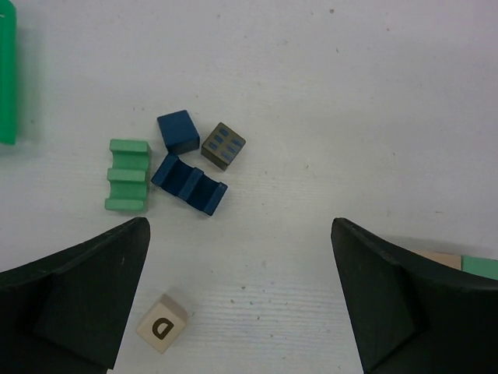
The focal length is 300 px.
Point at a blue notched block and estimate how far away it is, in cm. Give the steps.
Pixel: (180, 179)
Edges: (160, 167), (218, 201)
Size in the image = sqrt((218 - 160)^2 + (201 - 167)^2) = 67 px
Real size ≈ 5.7 cm
Distance = focal length * real size / size in the image = 300 * 5.7 / 67 = 25.5 cm
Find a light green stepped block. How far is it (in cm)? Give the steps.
Pixel: (128, 173)
Edges: (125, 210), (131, 140)
Size in the image = sqrt((131 - 125)^2 + (210 - 140)^2) = 70 px
Real size ≈ 5.9 cm
Distance = focal length * real size / size in the image = 300 * 5.9 / 70 = 25.3 cm
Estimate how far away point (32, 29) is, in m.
0.28
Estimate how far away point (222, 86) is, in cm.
30.6
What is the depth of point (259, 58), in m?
0.32
